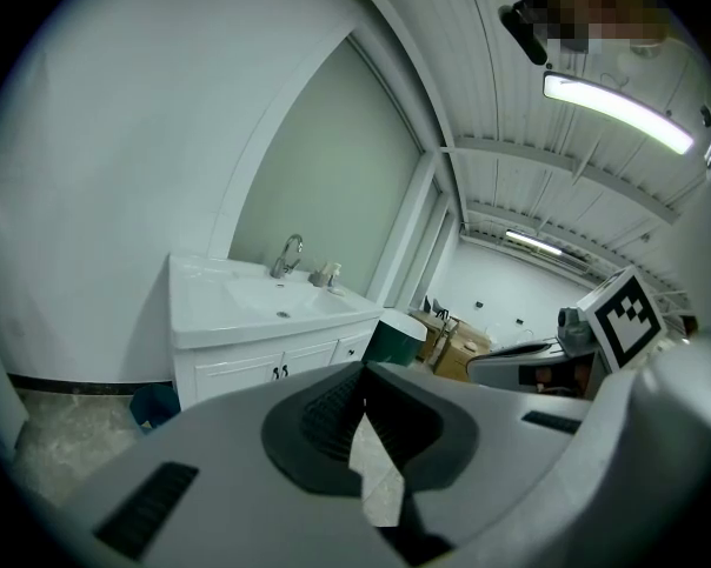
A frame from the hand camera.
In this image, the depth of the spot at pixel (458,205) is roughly 11 ft.
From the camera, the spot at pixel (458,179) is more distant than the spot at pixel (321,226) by 3 ft.
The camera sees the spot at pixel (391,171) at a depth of 5 ft.
